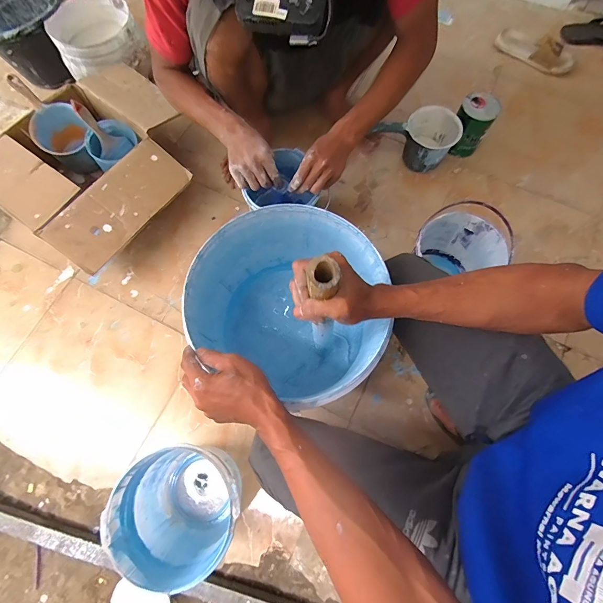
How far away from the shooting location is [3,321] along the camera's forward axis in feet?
2.737

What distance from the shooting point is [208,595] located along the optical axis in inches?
24.92

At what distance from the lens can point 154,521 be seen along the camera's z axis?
0.662 meters

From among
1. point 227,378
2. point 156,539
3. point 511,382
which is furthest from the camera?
point 156,539

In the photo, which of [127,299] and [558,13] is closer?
[127,299]

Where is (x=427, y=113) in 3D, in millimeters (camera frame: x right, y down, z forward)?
(342, -511, 894)

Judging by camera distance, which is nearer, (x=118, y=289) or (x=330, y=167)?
(x=330, y=167)

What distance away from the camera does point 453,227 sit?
775 millimetres

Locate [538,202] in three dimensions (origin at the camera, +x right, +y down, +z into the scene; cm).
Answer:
(67.5, -28.2, 93.6)

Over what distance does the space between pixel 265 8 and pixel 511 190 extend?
861 mm

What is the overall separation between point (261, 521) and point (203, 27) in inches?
37.77

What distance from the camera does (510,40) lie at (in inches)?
43.48

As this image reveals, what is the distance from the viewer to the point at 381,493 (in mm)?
482

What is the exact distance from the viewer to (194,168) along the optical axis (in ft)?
3.233

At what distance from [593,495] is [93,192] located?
98.0cm

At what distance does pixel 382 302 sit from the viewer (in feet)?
1.302

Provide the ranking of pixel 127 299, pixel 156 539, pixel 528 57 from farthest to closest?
pixel 528 57
pixel 127 299
pixel 156 539

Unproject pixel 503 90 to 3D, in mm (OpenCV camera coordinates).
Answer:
(676, -704, 1100)

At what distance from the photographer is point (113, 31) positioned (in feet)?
3.303

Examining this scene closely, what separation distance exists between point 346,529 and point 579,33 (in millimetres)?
1695

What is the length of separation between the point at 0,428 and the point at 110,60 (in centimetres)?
99.7

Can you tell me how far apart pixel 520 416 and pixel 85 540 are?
2.751ft

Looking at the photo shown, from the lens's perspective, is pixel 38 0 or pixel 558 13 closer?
pixel 38 0
